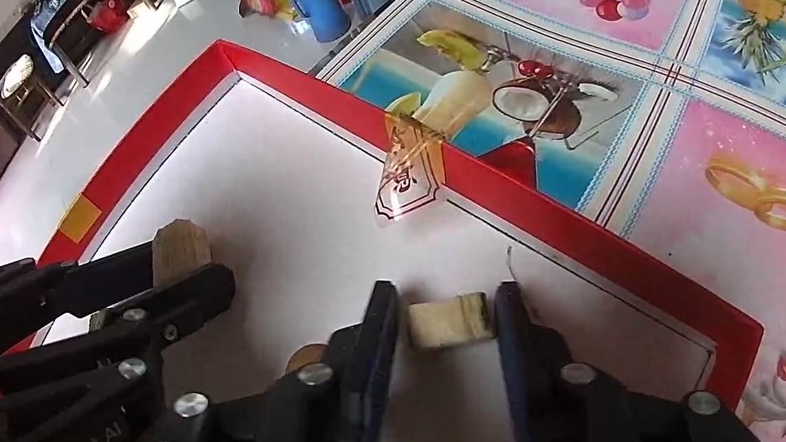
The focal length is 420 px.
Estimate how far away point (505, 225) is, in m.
0.14
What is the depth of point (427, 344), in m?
0.11
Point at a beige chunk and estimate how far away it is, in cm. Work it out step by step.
Location: (452, 322)
Endpoints: (445, 300), (453, 345)
Span in the image = √((453 - 445)² + (345 - 300)²) = 46 px
Actual span ≈ 1.3 cm
Depth = focal length × actual span / span in the image = 420 × 1.3 / 46 = 11.9 cm
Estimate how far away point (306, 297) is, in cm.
13.9
